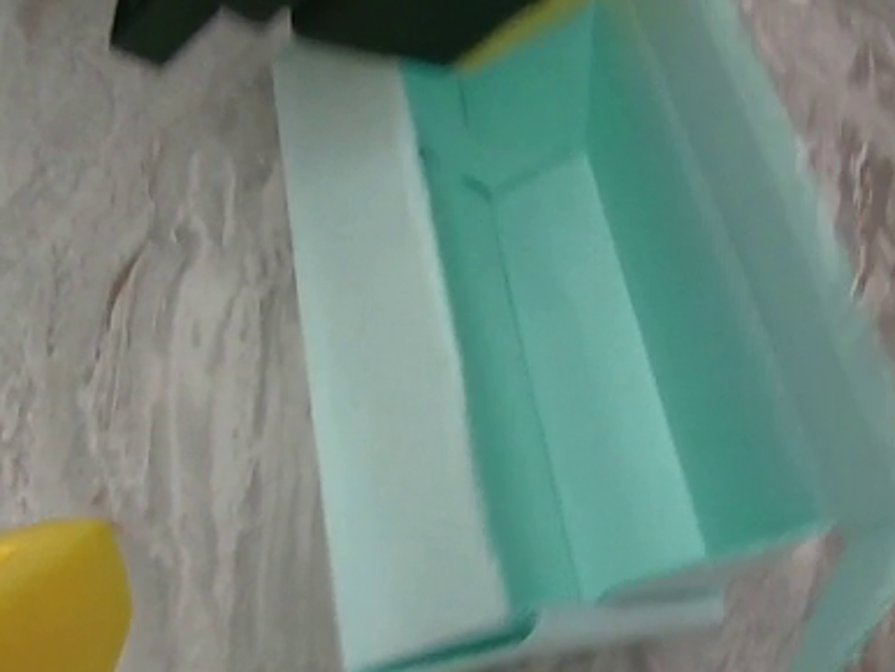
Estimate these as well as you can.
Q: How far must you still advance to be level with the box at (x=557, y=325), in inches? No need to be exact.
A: 6 in in the pointing direction.
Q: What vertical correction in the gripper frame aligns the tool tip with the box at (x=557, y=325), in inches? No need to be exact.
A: It's 3 in down.
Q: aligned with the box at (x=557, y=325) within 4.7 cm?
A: nope
